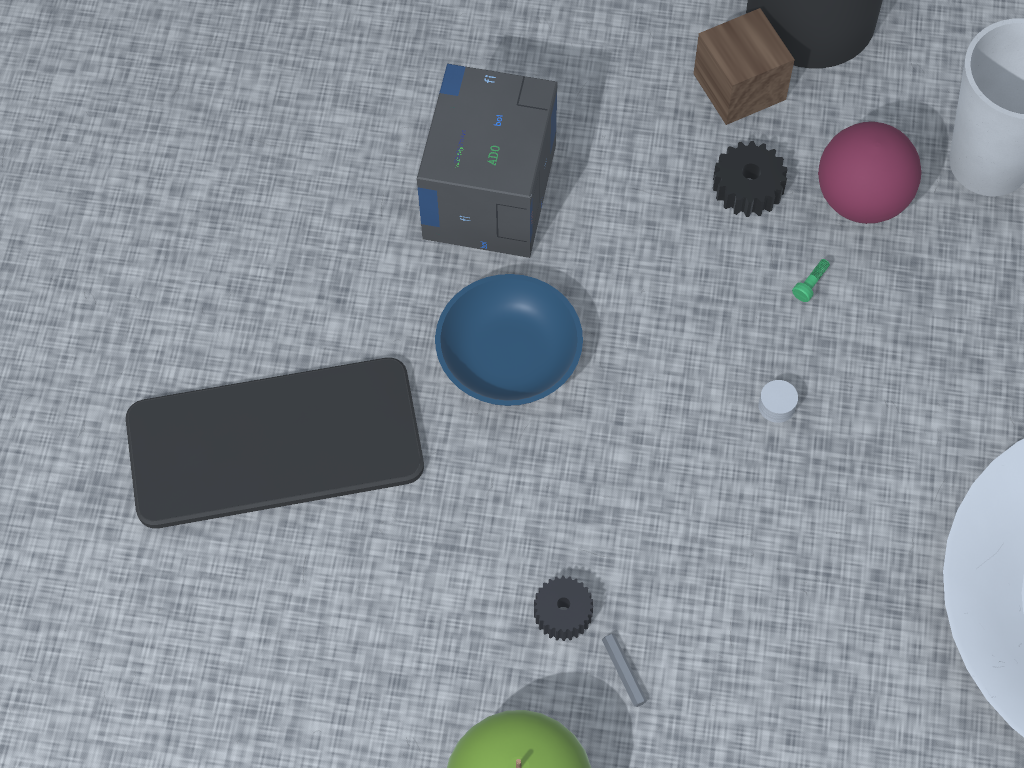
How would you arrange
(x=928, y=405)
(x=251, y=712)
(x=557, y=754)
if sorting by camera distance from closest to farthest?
1. (x=557, y=754)
2. (x=251, y=712)
3. (x=928, y=405)

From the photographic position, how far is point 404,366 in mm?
1057

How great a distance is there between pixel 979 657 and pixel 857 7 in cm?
37.7

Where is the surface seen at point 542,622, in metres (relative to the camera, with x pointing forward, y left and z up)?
(0.988, -0.016, -0.122)

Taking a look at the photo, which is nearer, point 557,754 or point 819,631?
point 557,754

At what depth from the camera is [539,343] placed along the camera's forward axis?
1.066 m

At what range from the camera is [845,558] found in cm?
101.4

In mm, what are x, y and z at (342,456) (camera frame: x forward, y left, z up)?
(1032, 90, -39)

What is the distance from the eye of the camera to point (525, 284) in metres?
1.067

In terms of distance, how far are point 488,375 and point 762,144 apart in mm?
211

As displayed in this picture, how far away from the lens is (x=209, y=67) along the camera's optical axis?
45.39 inches

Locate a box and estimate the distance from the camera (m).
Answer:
(487, 160), 1.045 m

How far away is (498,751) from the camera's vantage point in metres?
0.905

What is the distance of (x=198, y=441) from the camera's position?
103.7cm

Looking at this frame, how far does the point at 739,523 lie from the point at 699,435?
0.179 feet

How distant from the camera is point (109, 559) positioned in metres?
1.017

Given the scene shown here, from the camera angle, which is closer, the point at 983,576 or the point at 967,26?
the point at 983,576

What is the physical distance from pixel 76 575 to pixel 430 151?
0.293 meters
